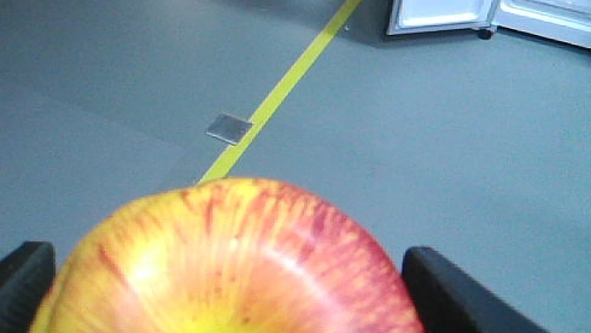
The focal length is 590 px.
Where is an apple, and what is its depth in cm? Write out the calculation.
Location: (228, 314)
Endpoints: (37, 313), (415, 313)
Size in pixels = 415 − 37 = 378 px
Physical size ≈ 6.2 cm
Depth = focal length × physical size ÷ size in pixels = 590 × 6.2 ÷ 378 = 9.7 cm
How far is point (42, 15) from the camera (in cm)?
238.7
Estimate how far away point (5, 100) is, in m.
2.002
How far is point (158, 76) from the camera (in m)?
2.078
